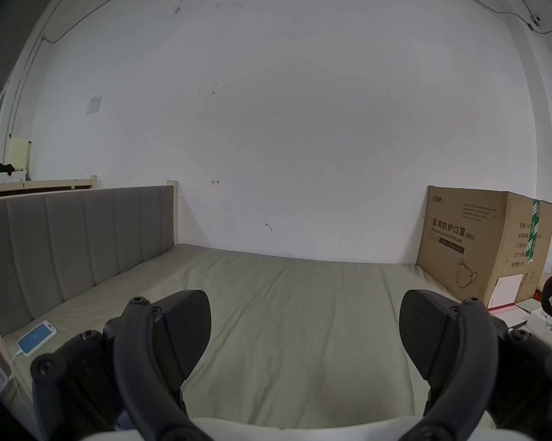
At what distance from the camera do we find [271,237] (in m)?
1.173

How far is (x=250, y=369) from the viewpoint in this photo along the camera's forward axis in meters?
0.405

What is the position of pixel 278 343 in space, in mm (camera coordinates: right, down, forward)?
(-2, 332, 502)

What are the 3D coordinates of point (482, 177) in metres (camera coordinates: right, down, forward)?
(1.423, -0.267, 0.918)

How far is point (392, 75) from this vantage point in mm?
906

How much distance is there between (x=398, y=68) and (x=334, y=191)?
91.7cm

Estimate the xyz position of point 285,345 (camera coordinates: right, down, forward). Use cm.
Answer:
(1.5, 33.6, 49.3)

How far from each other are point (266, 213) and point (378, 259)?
0.717m

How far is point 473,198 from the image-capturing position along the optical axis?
61.5 centimetres

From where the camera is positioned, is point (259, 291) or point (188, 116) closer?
point (259, 291)

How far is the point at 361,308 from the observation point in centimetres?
65.7

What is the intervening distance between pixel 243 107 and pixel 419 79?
113.4cm

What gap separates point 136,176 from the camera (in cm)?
122.7

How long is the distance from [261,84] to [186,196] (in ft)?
2.616

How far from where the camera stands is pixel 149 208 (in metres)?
0.933

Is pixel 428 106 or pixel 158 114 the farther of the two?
pixel 158 114

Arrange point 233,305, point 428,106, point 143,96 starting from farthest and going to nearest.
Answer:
point 143,96 > point 428,106 > point 233,305

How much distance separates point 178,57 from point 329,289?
5.589 ft

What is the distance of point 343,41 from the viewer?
905 mm

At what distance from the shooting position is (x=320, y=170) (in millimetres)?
1075

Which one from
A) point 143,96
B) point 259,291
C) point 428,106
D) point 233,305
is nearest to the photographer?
point 233,305

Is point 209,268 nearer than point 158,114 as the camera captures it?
Yes

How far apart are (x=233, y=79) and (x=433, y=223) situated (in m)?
1.455
